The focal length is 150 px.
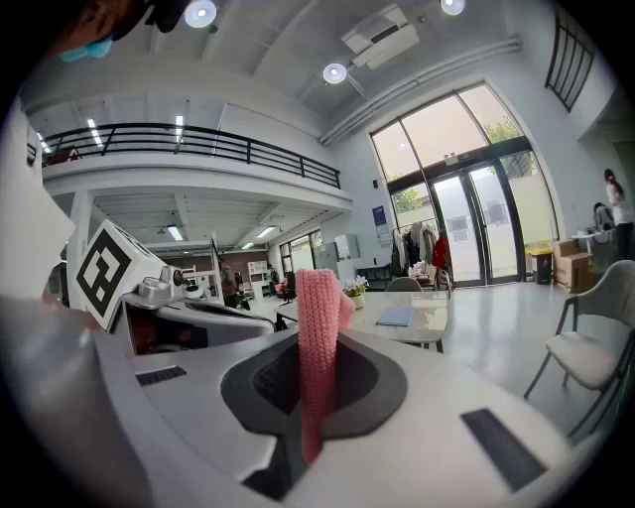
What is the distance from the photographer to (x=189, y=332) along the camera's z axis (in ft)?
0.285

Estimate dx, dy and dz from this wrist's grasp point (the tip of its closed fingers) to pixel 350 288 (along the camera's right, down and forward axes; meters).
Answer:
(0.198, 0.169, 0.801)

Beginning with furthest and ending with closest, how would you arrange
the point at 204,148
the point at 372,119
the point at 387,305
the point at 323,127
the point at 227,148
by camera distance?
the point at 323,127 > the point at 372,119 > the point at 227,148 > the point at 204,148 > the point at 387,305

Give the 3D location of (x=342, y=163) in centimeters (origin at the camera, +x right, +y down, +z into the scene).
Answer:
(69.2, -273.3, 414.6)

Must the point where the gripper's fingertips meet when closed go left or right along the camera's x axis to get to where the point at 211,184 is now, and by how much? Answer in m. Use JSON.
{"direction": "left", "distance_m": 1.626}

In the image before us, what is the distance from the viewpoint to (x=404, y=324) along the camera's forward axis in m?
0.561

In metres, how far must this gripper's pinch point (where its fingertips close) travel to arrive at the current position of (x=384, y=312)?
0.801

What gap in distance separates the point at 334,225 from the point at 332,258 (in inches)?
42.92

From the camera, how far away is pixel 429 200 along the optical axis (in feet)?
9.523

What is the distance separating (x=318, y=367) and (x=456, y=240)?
3823 mm

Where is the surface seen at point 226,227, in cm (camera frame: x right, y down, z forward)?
(-293.1, -78.2, 422.0)

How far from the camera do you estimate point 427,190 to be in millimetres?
2906

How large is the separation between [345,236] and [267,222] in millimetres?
2457

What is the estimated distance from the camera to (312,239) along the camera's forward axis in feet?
18.105

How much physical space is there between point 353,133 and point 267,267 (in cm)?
565.7

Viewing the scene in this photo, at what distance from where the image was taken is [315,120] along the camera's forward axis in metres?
3.695

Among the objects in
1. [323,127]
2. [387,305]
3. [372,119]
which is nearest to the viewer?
[387,305]

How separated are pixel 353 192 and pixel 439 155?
2.376m

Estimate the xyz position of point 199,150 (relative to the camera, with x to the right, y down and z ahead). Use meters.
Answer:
(-2.196, -1.872, 1.968)

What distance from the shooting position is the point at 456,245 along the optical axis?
2.528 m

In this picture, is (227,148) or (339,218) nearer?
(227,148)

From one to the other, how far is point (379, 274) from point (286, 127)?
453.7cm

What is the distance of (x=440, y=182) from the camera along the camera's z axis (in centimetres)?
264.3

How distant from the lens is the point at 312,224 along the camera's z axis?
5117 mm

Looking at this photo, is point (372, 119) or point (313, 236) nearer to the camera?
point (372, 119)

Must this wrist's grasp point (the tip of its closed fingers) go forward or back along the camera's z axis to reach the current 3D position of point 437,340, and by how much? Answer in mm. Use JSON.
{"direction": "forward", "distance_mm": 294}

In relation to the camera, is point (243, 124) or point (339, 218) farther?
point (339, 218)
